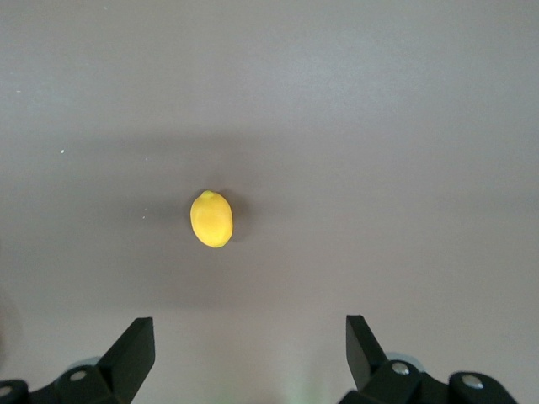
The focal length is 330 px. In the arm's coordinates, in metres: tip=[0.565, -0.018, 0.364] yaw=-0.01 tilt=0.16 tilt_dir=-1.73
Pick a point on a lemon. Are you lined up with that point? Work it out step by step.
Lemon: pixel (210, 208)
Going straight down, the gripper lands at: (268, 178)
Gap right in the picture ~ -0.084 m
Gap up in the picture ~ -0.035 m
Picture right, in the arm's axes = (cos(yaw), sin(yaw)) = (cos(-0.01), sin(-0.01)) = (1.000, -0.010)
Picture up, in the arm's axes = (-sin(yaw), cos(yaw)) = (0.010, 1.000)
Move = gap right * picture right + gap up * picture up = -0.084 * (1.000, -0.010) + (-0.035) * (0.010, 1.000) = (-0.084, -0.034) m
Goal = tip + move = (0.565, -0.018) + (-0.084, -0.034) = (0.481, -0.052) m
Length of the move = sqrt((-0.084)**2 + (-0.034)**2) = 0.091 m
Lined up (within 0.02 m)? 0.091 >= 0.02, so no
